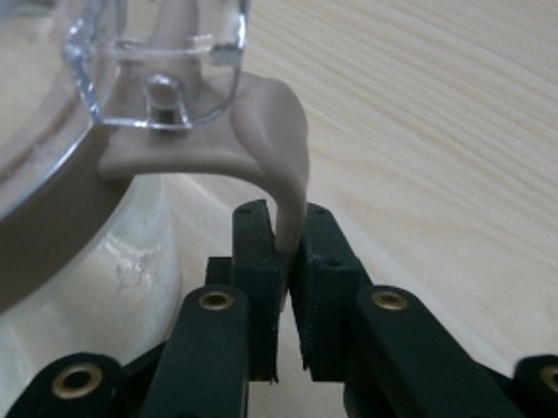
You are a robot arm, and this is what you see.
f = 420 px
Say the depth of the spot at 493,211. (in inches) 6.5 in
How far is the spot at 225,328 from me, looking through this camera? (in inches) 2.5 in
Which one is deeper in the image, the beige latch strap @ 279,142 or the spot at 428,69? the spot at 428,69
Figure out the depth difference between the spot at 418,100 and the closer spot at 397,271
(in inches) 1.8 in
Could you estimate how far the spot at 158,292 is from the camera? (in inches) 4.5 in
Quick check: how far is the beige latch strap @ 279,142 from the spot at 418,100? (in inches) 5.4 in
Tell me the distance between the spot at 382,351 and the spot at 397,271. (in inches) 3.5 in
